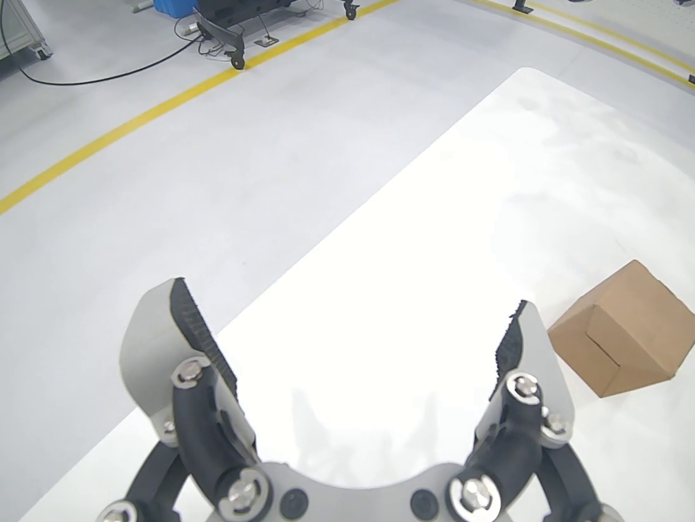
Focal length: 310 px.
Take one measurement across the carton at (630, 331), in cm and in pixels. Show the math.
Real size ≈ 11.1 cm
Opposite edges: (583, 380), (671, 291)
Size in pixels = √((671 - 583)² + (380 - 291)²) = 125 px
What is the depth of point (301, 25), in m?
1.984
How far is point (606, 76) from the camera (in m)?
1.857
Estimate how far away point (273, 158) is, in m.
1.325
